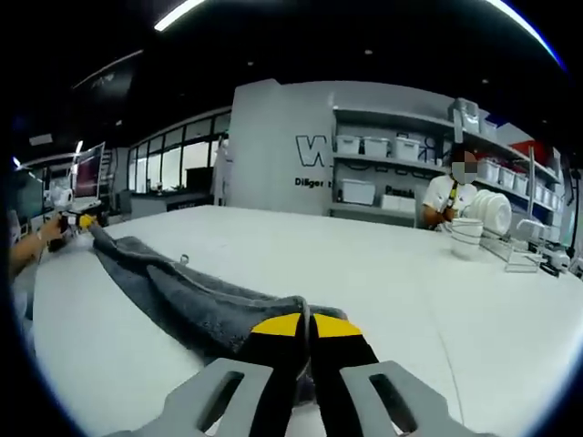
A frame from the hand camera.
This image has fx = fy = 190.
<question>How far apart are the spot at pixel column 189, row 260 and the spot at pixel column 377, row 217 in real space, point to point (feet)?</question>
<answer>7.6 feet</answer>
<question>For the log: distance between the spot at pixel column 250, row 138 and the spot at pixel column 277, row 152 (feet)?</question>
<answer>1.6 feet</answer>
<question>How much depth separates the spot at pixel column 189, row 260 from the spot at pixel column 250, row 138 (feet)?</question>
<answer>7.5 feet</answer>
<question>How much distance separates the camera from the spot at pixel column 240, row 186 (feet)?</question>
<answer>9.3 feet</answer>
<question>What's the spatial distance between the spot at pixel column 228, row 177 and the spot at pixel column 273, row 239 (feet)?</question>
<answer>8.3 feet</answer>
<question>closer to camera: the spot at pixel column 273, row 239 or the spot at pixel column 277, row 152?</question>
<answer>the spot at pixel column 273, row 239</answer>
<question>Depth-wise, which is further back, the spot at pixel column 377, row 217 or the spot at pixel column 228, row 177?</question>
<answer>the spot at pixel column 228, row 177</answer>
